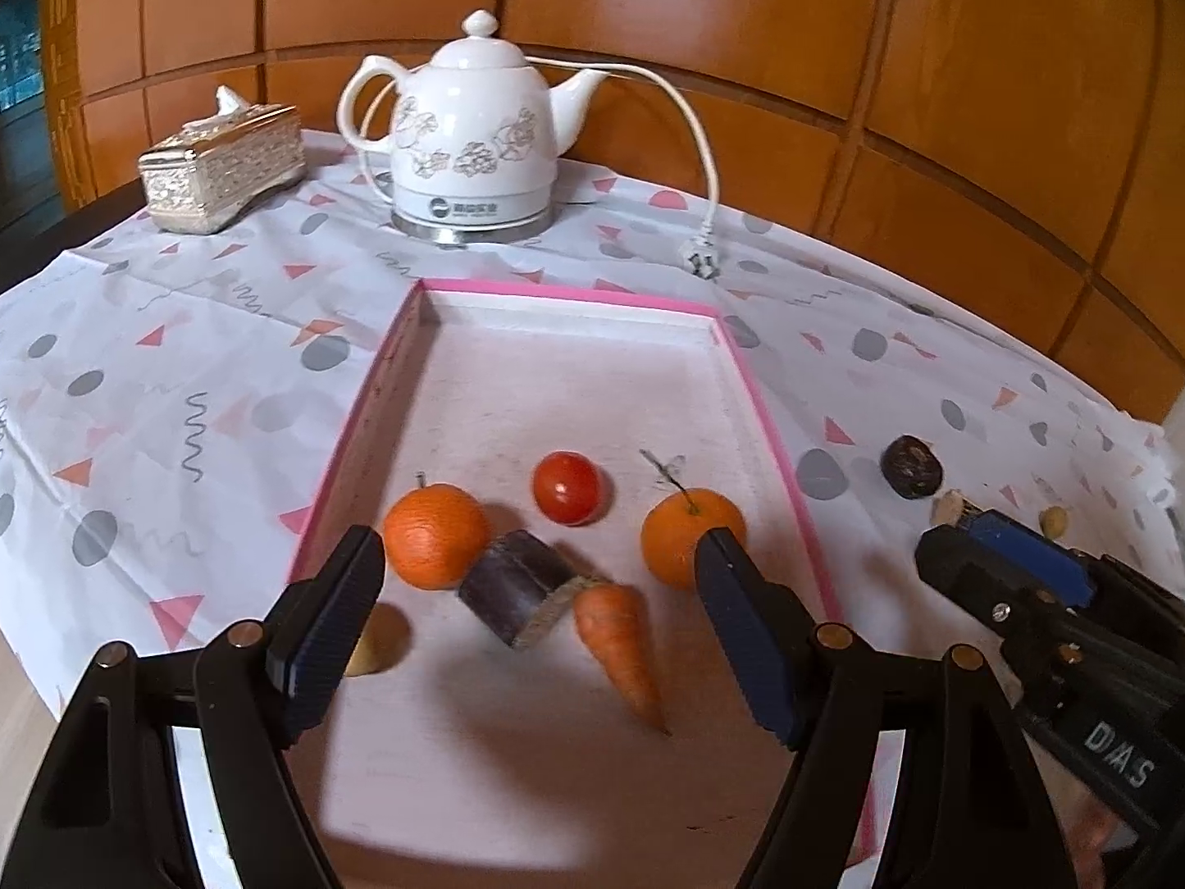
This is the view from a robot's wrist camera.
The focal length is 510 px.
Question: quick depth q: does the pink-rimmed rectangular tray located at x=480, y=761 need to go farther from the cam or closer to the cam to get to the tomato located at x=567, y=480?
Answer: Farther.

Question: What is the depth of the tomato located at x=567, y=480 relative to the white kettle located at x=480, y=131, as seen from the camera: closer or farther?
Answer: Closer.

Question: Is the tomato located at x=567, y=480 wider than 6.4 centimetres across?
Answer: No.

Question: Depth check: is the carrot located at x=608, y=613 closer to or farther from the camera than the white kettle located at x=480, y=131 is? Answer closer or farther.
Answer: Closer.

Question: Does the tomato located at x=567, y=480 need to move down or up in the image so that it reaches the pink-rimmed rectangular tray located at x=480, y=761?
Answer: Down.

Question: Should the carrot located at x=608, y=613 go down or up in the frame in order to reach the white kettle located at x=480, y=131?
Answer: Up.

